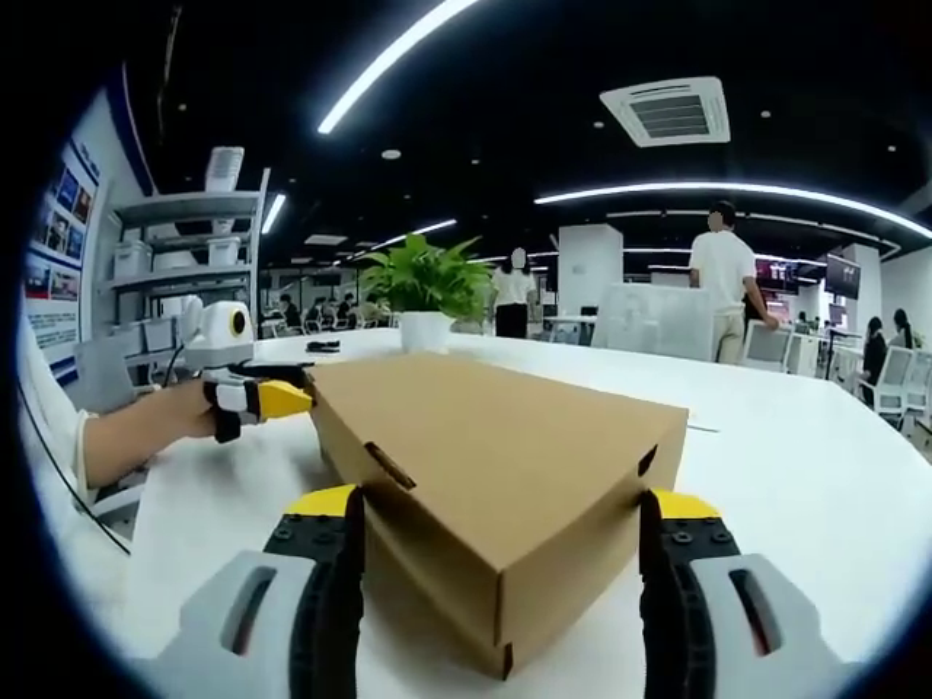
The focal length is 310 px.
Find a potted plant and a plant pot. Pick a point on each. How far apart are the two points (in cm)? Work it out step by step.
Potted plant: pixel (431, 284), depth ≈ 73.8 cm
Plant pot: pixel (425, 328), depth ≈ 77.1 cm
Gap in the image plane ≈ 10.8 cm
Depth gap = 77.1 - 73.8 = 3.3 cm
Straight-line distance = sqrt(gap in the image plane^2 + depth gap^2) = sqrt(10.8^2 + 3.3^2) = 11.3 cm
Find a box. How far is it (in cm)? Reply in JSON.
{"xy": [503, 476], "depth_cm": 9.7}
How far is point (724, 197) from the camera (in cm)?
293.0
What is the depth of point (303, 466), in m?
0.249
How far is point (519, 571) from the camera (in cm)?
6.0
